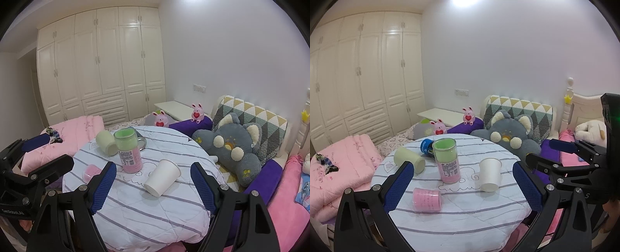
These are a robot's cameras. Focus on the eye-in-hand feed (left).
The depth of the cream cup near <106, 143> is 42.3 cm.
In camera coordinates, the spot at <211, 106> has a depth of 126.3 cm.
The white paper cup near <162, 178> is at a depth of 27.3 cm.
The estimated depth of the striped cloth near <135, 211> from the camera is 24.0 cm.
The estimated depth of the spot at <107, 95> from the camera is 186.7 cm.
The distance from the camera to the spot at <154, 215> is 22.7 cm.
The spot at <203, 106> is at a depth of 138.9 cm.
